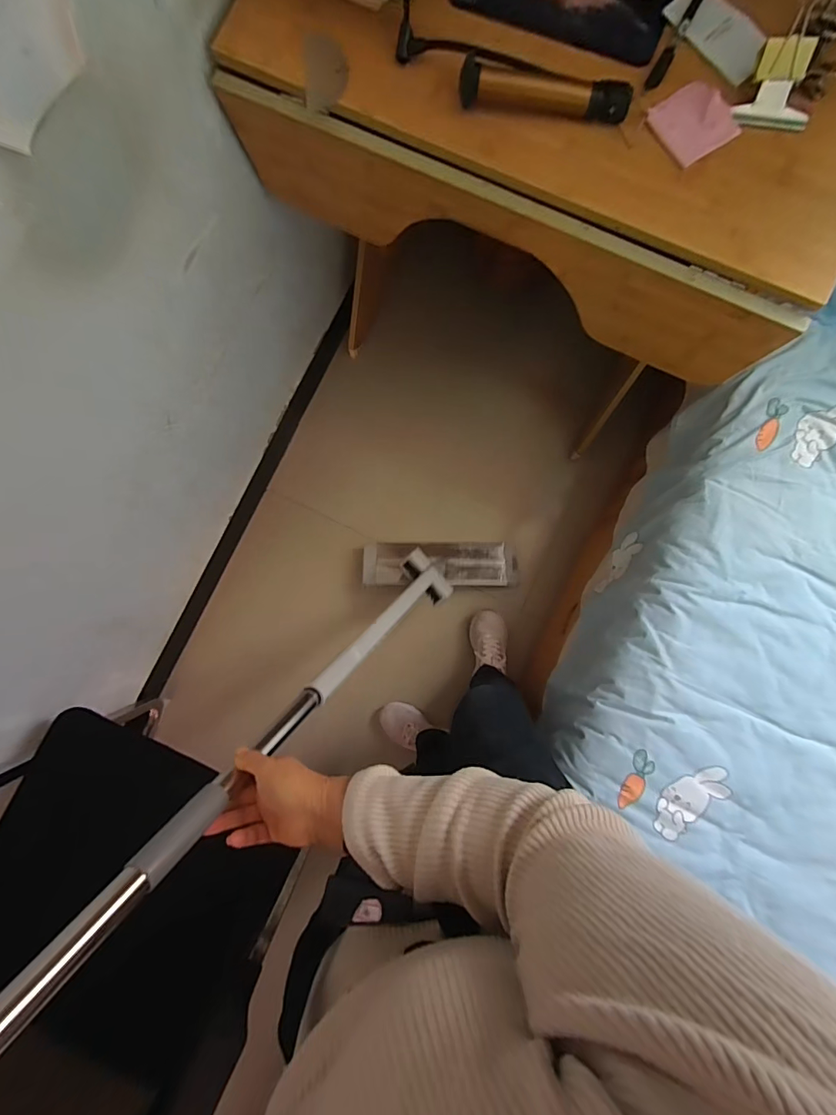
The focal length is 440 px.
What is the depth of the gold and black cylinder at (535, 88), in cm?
50.5
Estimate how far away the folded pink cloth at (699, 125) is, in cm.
51.3
